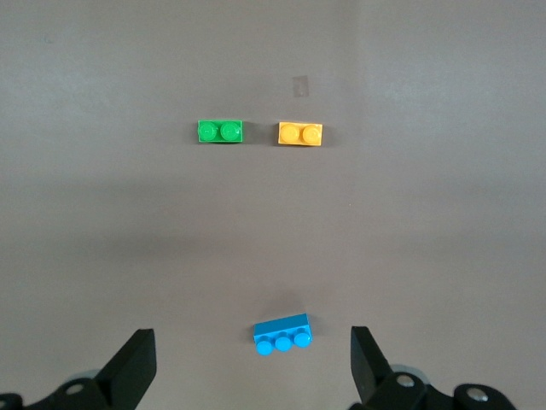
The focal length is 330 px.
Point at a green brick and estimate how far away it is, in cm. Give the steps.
Location: (211, 130)
Edge pixels: (198, 131), (242, 131)
Span in the image = 242 - 198 = 44 px
Real span ≈ 6.3 cm
Distance from the camera = focal length * real span / span in the image = 330 * 6.3 / 44 = 47.2 cm
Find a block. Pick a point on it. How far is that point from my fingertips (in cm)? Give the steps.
Where the fingertips would meet: at (254, 333), depth ≈ 16.4 cm
Block: at (279, 333), depth ≈ 54.6 cm
Ahead = object depth - fingertip depth = 54.6 - 16.4 = 38.2 cm
Right of the fingertips ≈ 1.6 cm
Down from the fingertips ≈ 14.4 cm
Straight-line distance = sqrt(ahead^2 + right^2 + down^2) = sqrt(38.2^2 + 1.6^2 + 14.4^2) = 40.9 cm
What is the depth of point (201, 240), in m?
0.547
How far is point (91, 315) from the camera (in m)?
0.573
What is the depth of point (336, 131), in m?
0.514
